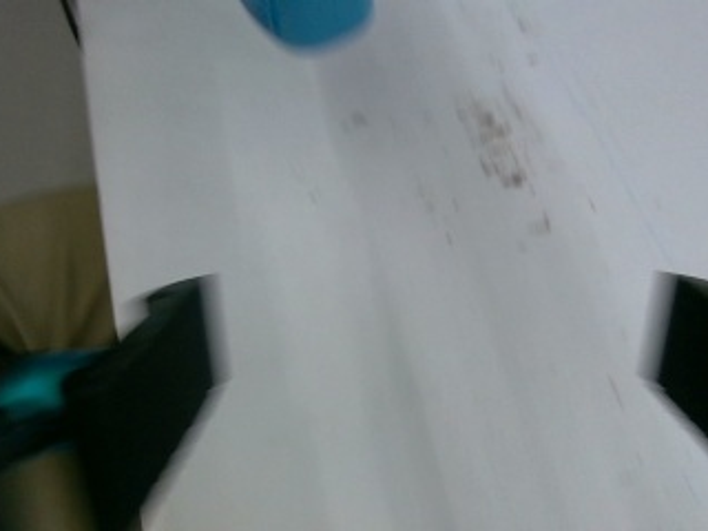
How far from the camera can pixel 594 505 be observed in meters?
0.217

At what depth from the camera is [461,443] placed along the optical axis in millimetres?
230

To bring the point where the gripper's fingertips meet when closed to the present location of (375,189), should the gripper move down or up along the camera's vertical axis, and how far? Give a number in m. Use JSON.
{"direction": "up", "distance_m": 0.051}

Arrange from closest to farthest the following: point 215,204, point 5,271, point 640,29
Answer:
point 215,204 → point 640,29 → point 5,271

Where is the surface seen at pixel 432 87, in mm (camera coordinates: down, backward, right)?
(-114, -305, 51)

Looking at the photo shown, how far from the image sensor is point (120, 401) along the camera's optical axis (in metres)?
0.068

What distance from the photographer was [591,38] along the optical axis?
0.311 m

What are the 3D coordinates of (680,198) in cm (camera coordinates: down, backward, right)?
(-3.9, -26.7, 19.0)

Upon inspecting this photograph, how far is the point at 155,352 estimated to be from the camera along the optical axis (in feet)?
0.255

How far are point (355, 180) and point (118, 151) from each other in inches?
5.81

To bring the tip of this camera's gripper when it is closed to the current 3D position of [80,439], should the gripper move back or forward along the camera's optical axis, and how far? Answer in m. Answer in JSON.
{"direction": "back", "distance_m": 0.050}

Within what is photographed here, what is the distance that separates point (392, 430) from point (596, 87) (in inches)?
9.67

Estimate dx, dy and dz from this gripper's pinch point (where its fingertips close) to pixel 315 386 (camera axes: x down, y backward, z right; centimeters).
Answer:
(5.5, -13.3, -3.5)

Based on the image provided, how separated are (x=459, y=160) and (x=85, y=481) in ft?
0.851

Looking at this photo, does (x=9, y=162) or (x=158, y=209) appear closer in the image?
(x=158, y=209)

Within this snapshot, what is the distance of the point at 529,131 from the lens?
0.947 ft

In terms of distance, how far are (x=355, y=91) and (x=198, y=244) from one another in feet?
0.448

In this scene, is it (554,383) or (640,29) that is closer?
(554,383)

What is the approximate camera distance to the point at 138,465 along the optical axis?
7.1 centimetres

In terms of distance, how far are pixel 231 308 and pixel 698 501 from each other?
247 mm

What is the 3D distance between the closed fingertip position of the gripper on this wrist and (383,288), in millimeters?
149

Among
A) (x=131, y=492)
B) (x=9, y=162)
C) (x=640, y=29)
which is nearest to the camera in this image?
(x=131, y=492)

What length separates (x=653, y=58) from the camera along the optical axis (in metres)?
0.302

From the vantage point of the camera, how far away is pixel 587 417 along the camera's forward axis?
230 millimetres

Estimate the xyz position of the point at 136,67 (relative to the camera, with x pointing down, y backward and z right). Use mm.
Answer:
(-132, -326, -144)

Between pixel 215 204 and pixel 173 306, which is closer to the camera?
pixel 173 306

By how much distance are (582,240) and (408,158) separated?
111mm
